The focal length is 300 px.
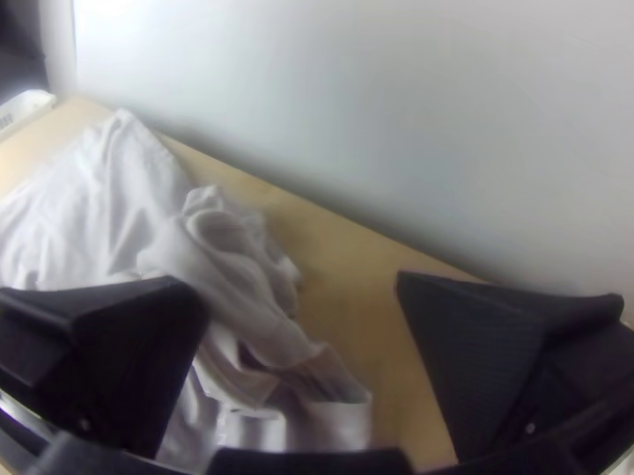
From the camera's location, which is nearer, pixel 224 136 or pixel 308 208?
pixel 308 208

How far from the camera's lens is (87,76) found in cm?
67.6

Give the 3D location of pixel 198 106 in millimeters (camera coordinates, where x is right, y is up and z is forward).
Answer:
(-226, 244, 504)

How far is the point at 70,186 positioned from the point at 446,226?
0.554 metres

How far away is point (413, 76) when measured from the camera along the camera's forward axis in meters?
0.311

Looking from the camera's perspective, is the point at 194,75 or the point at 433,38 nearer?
the point at 433,38

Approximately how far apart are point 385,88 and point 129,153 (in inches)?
15.03

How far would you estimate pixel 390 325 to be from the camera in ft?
0.911

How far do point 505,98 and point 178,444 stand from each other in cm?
46.5

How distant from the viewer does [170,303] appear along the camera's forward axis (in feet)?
0.258

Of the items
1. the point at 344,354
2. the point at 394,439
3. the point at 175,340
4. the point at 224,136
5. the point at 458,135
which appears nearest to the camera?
the point at 175,340

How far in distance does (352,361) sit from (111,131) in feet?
1.694

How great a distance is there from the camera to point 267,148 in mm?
488

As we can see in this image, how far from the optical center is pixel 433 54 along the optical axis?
0.926ft

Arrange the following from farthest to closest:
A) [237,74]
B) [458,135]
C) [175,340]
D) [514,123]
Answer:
[237,74]
[458,135]
[514,123]
[175,340]

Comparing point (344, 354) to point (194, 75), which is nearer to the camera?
point (344, 354)

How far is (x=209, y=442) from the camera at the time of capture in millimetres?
182

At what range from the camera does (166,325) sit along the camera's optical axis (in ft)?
0.251

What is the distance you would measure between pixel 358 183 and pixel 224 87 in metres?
0.277

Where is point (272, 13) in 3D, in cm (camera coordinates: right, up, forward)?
(-6.1, 30.5, 32.8)

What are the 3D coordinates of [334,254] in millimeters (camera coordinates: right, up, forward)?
(18, -19, 326)

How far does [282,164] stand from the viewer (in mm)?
494

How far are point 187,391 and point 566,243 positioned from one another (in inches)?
19.79
